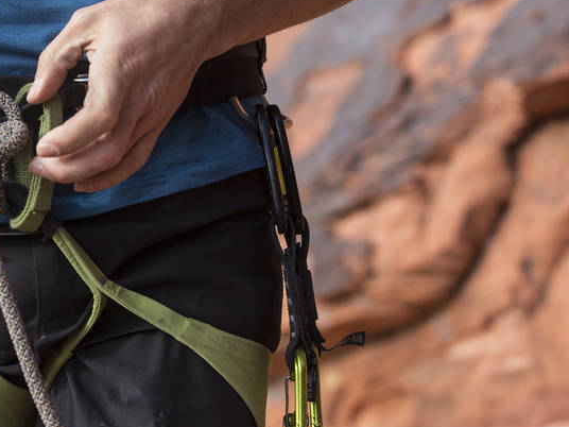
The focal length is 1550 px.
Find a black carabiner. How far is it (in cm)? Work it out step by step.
Location: (273, 168)
Endpoints: (262, 103), (282, 234)
Size in the image = sqrt((282 - 262)^2 + (234 - 103)^2) = 133 px
True size ≈ 9.6 cm
Depth = focal length * true size / size in the image = 1550 * 9.6 / 133 = 111.9 cm
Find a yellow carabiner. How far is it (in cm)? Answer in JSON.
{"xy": [304, 423], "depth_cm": 115.2}
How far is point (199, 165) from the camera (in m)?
1.099
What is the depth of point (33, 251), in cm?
109.7
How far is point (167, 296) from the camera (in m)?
1.089
